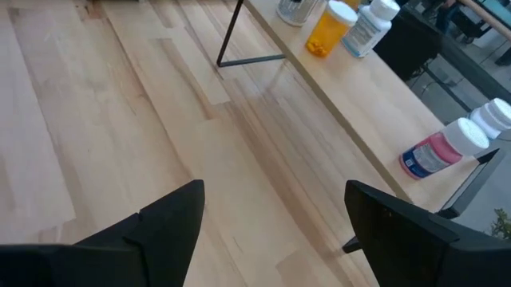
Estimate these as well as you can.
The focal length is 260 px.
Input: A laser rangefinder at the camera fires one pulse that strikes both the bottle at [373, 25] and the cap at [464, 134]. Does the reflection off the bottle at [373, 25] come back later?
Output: Yes
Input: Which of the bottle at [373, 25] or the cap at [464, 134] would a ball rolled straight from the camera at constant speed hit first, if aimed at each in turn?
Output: The cap
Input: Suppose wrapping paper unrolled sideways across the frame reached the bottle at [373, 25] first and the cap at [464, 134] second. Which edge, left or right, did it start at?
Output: Left
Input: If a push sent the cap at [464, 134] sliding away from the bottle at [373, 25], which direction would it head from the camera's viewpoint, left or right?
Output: Right
